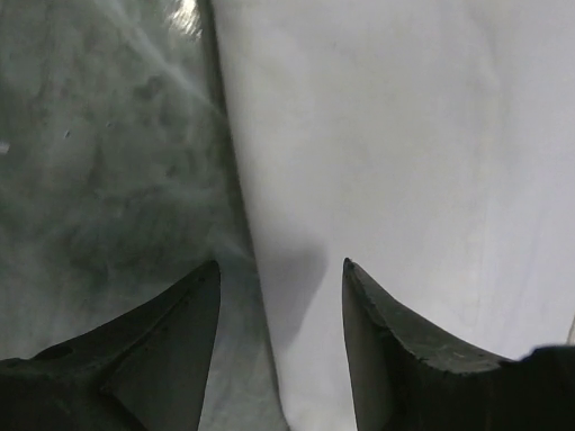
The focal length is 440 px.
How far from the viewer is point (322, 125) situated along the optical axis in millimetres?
143

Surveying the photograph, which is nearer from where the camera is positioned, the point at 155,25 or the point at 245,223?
the point at 155,25

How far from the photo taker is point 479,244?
20.0cm

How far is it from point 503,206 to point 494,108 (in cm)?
4.9

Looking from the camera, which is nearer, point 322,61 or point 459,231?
point 322,61

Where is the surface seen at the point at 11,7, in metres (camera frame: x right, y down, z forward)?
(-0.062, -0.047, 0.100)

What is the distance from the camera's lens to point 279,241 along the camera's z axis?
0.513 feet

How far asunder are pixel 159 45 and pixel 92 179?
41 millimetres

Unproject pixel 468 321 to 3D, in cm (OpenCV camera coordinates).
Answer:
(9.2, 5.4, 22.3)

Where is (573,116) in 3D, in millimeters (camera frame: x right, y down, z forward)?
(123, -43, 186)

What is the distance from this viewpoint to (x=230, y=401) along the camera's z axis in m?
0.183

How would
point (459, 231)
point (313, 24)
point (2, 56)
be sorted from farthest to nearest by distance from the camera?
point (459, 231) → point (313, 24) → point (2, 56)

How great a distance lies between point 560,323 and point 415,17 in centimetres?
21.7

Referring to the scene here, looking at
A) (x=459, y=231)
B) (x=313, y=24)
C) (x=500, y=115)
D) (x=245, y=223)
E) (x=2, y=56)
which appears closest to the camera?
(x=2, y=56)

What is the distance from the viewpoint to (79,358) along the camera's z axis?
7.0 cm

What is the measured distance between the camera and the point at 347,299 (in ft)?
0.438

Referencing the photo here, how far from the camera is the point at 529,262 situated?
8.71 inches

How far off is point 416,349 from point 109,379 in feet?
0.161

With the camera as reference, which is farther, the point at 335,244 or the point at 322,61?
the point at 335,244

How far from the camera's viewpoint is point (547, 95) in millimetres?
175

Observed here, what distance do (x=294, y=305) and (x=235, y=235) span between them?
41 mm

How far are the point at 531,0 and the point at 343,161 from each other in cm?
8.7

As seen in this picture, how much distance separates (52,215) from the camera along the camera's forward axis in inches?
4.86
